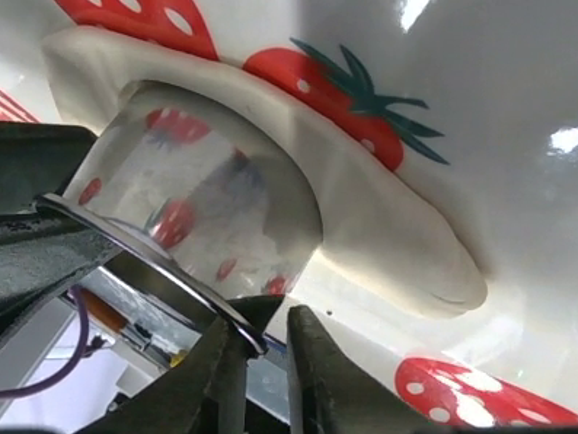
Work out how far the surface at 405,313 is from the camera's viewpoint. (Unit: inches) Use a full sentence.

Looking through the camera, the surface at 405,313 is about 6.9 inches away.

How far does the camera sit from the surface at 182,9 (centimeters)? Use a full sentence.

In camera coordinates, the surface at 182,9 has a depth of 10.7 centimeters.

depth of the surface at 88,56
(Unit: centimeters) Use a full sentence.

Along the camera's viewing axis, the surface at 88,56 is 13.5 centimeters out.

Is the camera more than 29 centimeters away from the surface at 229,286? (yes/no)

no

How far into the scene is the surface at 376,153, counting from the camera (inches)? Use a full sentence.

The distance between the lens and the surface at 376,153 is 4.4 inches.

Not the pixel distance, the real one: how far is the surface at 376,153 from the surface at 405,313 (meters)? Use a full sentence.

The distance from the surface at 376,153 to the surface at 405,313 is 0.076 meters.

